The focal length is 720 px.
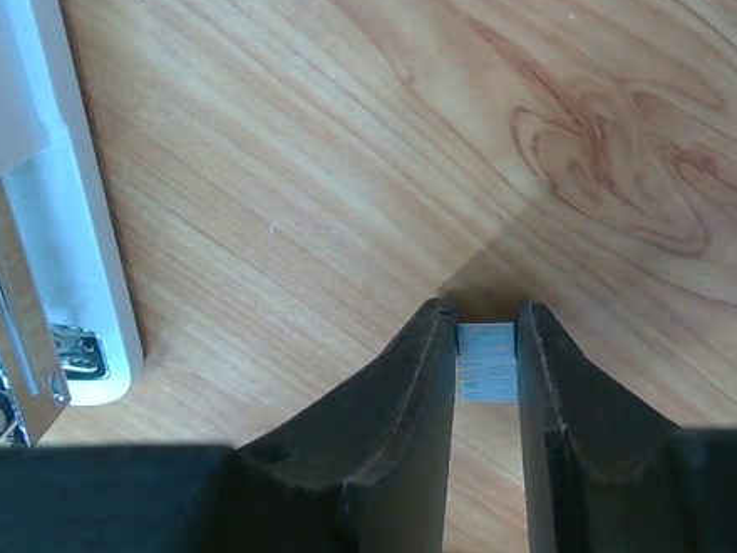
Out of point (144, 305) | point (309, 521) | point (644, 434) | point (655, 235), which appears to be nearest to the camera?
point (309, 521)

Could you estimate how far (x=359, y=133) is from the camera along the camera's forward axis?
133 mm

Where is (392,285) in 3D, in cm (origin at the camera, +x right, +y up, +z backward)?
(0.6, -0.2, -15.0)

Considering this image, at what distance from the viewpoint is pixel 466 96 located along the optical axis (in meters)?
0.125

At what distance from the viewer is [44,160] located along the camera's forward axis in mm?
138

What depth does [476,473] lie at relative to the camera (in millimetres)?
176

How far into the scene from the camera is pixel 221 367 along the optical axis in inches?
6.75

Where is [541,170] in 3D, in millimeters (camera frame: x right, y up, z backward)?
(32, 20, -130)

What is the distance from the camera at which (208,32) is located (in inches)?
5.06

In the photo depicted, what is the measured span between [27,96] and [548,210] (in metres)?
0.093

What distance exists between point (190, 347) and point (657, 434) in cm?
11.8

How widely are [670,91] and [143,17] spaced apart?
9.3cm

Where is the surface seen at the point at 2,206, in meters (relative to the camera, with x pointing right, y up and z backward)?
(-0.061, 0.012, -0.132)

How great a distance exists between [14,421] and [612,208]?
12.0 cm

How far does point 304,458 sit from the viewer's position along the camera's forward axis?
0.074m

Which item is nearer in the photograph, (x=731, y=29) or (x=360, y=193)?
(x=731, y=29)

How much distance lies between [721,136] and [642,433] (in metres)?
0.069

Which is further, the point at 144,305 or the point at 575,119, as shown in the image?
the point at 144,305

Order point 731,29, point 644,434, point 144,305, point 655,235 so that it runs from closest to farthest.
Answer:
point 644,434 < point 731,29 < point 655,235 < point 144,305

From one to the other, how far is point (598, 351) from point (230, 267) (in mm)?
80

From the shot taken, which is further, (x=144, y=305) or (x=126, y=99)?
(x=144, y=305)

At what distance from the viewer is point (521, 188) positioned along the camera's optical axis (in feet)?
0.436

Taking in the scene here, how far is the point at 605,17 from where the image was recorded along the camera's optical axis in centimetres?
11.3
